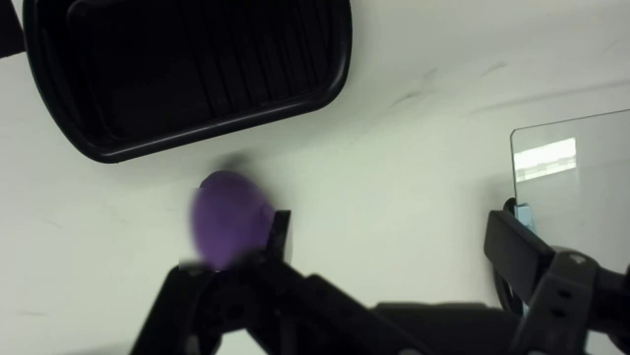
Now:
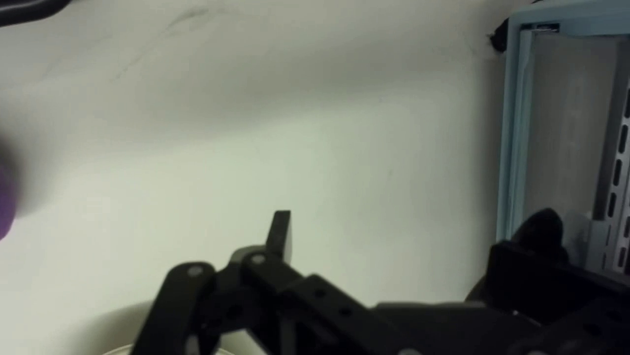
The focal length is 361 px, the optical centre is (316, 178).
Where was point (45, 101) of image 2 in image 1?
[301, 163]
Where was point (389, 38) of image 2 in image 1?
[577, 101]
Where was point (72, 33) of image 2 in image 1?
[325, 116]
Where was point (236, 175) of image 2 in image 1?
[432, 218]
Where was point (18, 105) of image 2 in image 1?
[285, 166]
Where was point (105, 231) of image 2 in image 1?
[329, 260]
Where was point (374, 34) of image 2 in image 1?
[563, 98]
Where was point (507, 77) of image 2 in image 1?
out of view
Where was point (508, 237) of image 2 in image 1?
on the gripper
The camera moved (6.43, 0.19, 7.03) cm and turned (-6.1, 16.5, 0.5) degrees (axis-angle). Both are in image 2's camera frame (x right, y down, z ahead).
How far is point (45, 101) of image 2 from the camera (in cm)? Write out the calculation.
Same point in image 1: (301, 163)
Lens distortion: small
With the camera's turn undone = (301, 163) rotated by (6.1, -16.5, -0.5) degrees = (191, 123)
Disparity in x = 191 - 45 = 146 px
Pixels from centre = 191 - 316 = -125 px
Depth = (focal length * move right - pixels from centre * move ahead) / disparity = (361 * 6.43 - (-125) * 7.03) / 146 = (2321.23 - (-878.75)) / 146 = 3199.98 / 146 = 21.9 cm
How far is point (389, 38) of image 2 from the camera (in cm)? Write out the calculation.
Same point in image 1: (577, 101)
Lens distortion: small
With the camera's turn undone = (577, 101) rotated by (6.1, -16.5, -0.5) degrees = (447, 72)
Disparity in x = 447 - 389 = 58 px
Pixels from centre = 447 - 316 = 131 px
Depth = (focal length * move right - pixels from centre * move ahead) / disparity = (361 * 6.43 - 131 * 7.03) / 58 = (2321.23 - 920.93) / 58 = 1400.3 / 58 = 24.1 cm
